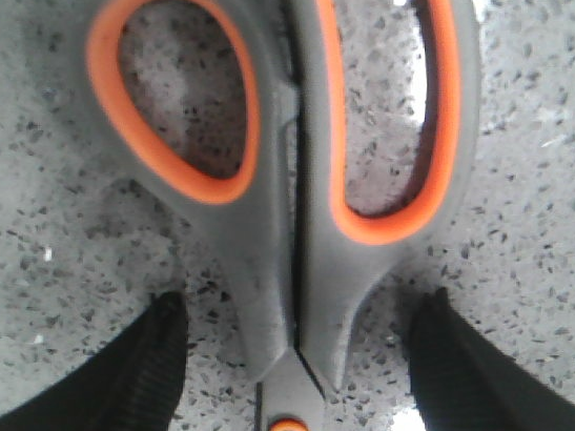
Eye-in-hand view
The estimated depth of pixel [456, 381] from the camera is 9.2 cm.
The estimated depth of pixel [257, 363] from the camera is 12.1 cm.
The estimated depth of pixel [96, 290] from the camera is 12.7 cm.
The estimated depth of pixel [513, 269] from the camera is 11.8 cm.
